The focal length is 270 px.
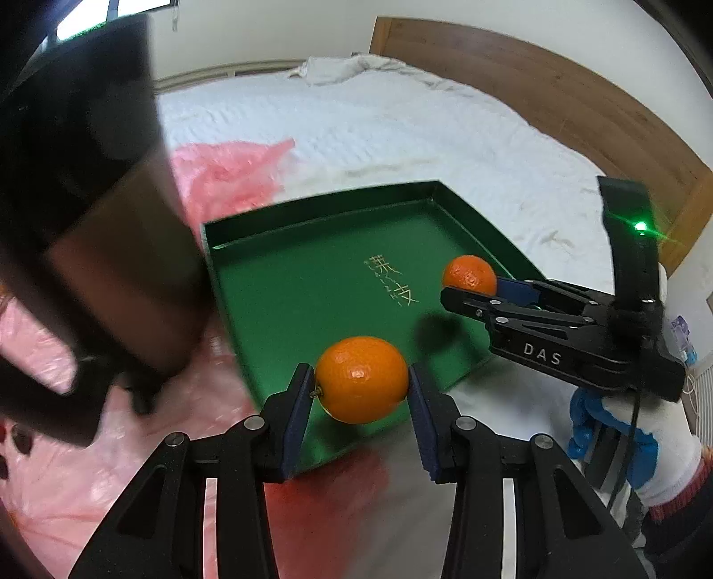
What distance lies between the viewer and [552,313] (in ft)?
0.426

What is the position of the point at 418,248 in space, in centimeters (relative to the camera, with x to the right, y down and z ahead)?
(6.5, -5.6, 28.6)

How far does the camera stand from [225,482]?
49 mm

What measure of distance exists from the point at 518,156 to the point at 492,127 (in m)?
0.149

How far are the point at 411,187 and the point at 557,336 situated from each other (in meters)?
0.268

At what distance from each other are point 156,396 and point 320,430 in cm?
12.6

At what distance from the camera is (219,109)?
51.5 centimetres

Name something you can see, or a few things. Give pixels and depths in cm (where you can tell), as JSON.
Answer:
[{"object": "wooden headboard", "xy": [557, 98]}, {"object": "green tray", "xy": [285, 285], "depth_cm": 22.6}, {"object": "handle", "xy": [89, 232]}]

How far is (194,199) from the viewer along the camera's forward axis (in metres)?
0.221

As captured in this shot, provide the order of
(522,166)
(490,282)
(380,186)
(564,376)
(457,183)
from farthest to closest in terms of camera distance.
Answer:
(522,166) → (457,183) → (380,186) → (490,282) → (564,376)

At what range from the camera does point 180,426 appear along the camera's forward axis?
0.140m

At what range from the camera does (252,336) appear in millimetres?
193

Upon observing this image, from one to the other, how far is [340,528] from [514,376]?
0.179 m

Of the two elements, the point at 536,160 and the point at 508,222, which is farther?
the point at 536,160

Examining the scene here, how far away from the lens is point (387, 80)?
0.772 meters

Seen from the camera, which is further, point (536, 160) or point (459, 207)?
point (536, 160)

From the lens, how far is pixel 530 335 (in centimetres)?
11.4

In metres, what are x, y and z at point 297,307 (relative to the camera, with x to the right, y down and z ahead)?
(-0.048, 0.006, 0.215)
